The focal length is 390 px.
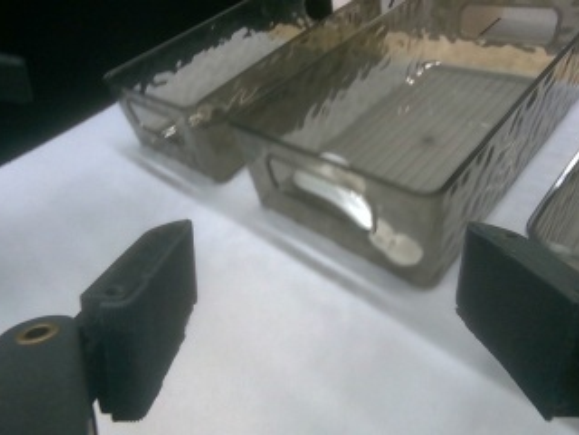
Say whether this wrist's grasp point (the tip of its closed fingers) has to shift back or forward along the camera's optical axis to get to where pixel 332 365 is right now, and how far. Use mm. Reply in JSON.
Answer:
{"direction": "forward", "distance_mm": 96}

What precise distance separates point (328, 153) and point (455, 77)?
0.522 ft

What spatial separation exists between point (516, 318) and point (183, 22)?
2.095ft

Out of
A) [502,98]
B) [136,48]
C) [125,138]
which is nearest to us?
[502,98]

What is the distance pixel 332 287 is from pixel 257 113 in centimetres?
13.2

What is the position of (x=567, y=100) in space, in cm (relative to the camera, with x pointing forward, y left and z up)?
(29.3, -20.9, 8.8)

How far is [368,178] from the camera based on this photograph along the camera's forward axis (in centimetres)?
19.3

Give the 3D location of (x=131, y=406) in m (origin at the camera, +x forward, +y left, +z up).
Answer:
(0.068, 0.027, -0.033)

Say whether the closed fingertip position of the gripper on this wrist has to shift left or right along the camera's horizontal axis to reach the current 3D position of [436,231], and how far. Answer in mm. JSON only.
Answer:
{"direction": "right", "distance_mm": 63}

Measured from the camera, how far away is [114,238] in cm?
32.2

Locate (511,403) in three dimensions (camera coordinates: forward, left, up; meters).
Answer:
(0.177, -0.101, -0.085)

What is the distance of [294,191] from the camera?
0.258m

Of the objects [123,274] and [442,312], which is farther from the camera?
[442,312]

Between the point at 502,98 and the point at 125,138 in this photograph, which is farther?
the point at 125,138

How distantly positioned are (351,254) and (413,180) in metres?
0.081

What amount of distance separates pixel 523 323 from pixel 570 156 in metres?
0.263

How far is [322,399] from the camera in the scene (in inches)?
7.74

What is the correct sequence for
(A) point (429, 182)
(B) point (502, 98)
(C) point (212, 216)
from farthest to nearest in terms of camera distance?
(B) point (502, 98) > (C) point (212, 216) > (A) point (429, 182)

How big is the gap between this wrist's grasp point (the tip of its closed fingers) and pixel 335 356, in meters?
0.121

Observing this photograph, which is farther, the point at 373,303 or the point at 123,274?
the point at 373,303

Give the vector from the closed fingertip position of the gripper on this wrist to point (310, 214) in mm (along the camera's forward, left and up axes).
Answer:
(151, -5, 8)

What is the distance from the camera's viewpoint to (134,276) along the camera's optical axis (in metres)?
0.070

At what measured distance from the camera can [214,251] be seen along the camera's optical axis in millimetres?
288

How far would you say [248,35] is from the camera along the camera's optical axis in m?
0.482

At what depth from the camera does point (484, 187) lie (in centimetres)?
22.0

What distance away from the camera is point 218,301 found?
25.4 centimetres

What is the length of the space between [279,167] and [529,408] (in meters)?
0.181
